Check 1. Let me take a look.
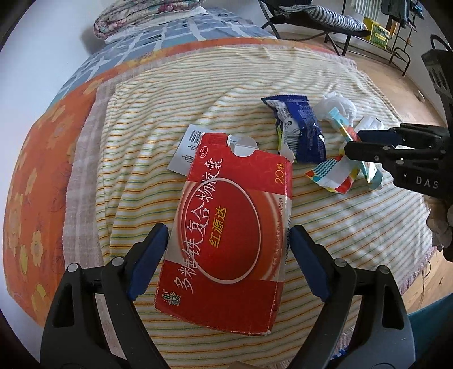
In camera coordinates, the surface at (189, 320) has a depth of 80mm.
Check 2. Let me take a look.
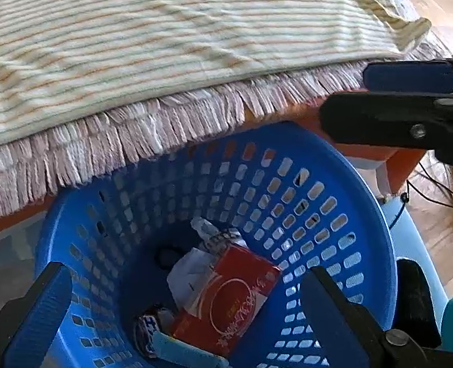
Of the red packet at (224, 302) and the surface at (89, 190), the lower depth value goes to the surface at (89, 190).
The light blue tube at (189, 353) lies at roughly 364mm from the camera.
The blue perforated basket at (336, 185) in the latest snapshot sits 267mm from the camera.
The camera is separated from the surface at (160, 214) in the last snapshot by 373mm.
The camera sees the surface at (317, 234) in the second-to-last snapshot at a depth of 137mm.
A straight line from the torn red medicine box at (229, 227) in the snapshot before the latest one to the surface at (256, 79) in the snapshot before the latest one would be 227mm long.
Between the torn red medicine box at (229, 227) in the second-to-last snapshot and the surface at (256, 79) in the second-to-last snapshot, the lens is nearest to the torn red medicine box at (229, 227) in the second-to-last snapshot.
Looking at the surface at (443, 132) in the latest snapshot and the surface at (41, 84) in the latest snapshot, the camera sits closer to the surface at (443, 132) in the latest snapshot.
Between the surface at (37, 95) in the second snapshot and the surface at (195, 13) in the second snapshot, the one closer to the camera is the surface at (37, 95) in the second snapshot.
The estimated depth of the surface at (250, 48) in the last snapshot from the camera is 212mm.
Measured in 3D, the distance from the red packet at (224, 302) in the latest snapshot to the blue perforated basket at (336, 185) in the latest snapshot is 198mm.
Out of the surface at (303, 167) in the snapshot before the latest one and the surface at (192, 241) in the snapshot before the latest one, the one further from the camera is the surface at (303, 167) in the snapshot before the latest one.
